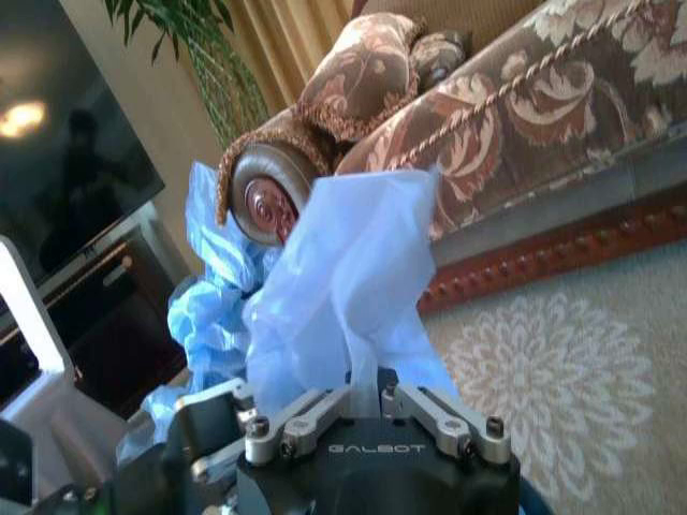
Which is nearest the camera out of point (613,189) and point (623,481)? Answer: Point (623,481)
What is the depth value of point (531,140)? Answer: 637 millimetres
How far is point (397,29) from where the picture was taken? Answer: 1230 millimetres
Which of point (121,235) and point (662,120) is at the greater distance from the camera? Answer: Point (121,235)
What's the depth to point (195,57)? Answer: 1802 millimetres
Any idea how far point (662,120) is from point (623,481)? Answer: 431 millimetres
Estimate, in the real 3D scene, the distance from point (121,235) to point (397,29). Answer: 1730 millimetres
